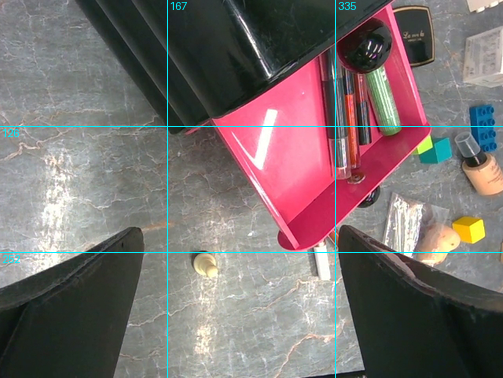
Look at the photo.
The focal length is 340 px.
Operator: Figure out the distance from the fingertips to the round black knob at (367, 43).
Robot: approx. 12.7cm
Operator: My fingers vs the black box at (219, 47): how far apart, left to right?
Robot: 0.8cm to the left
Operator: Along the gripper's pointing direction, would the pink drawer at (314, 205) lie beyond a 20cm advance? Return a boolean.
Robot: false
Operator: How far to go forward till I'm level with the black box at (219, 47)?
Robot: approx. 5.7cm
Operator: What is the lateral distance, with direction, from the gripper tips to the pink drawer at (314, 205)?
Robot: 6.4cm to the right
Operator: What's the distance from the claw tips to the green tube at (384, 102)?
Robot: approx. 22.2cm
